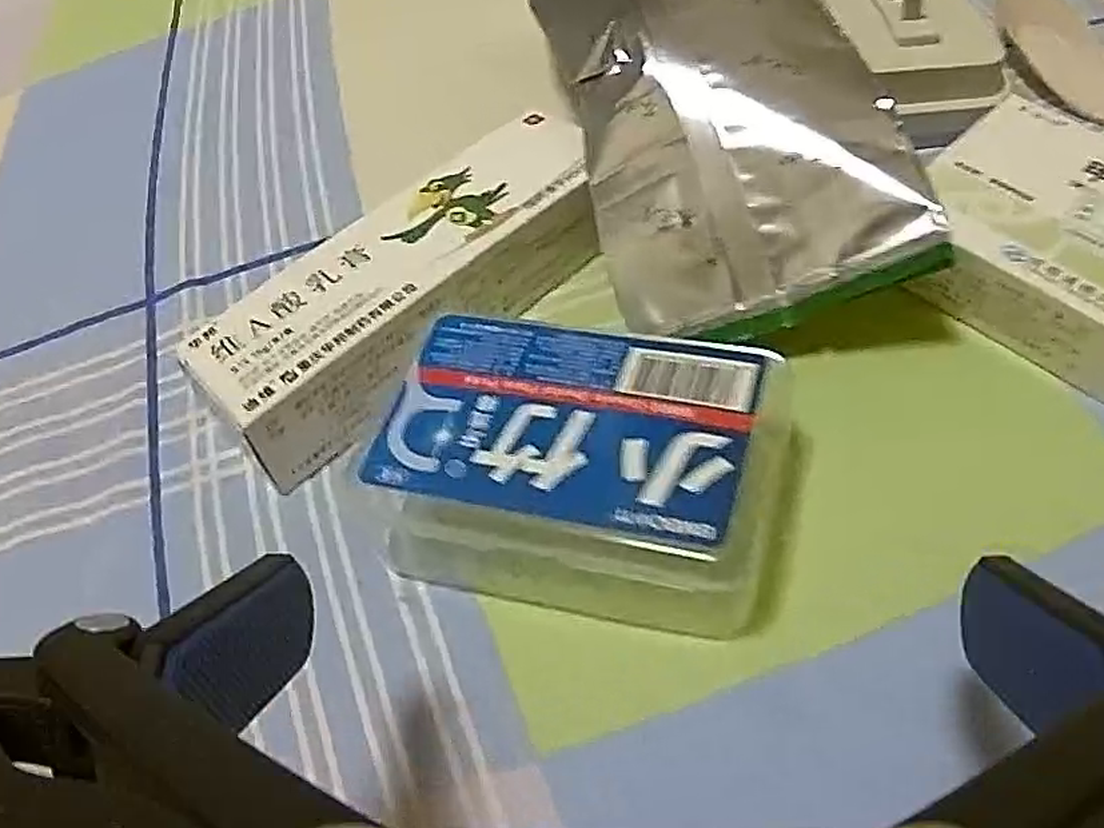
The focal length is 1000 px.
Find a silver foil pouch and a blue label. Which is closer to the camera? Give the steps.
Silver foil pouch: at (726, 154), depth ≈ 24.5 cm
Blue label: at (585, 476), depth ≈ 19.0 cm
Comparison: 19.0 < 24.5
Closer to the camera: blue label
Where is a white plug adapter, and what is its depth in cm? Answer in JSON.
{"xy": [911, 60], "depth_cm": 28.8}
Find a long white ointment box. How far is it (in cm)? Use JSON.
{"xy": [379, 306], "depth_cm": 23.5}
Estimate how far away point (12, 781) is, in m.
0.059
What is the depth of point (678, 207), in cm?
24.8
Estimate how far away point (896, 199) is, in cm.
23.2
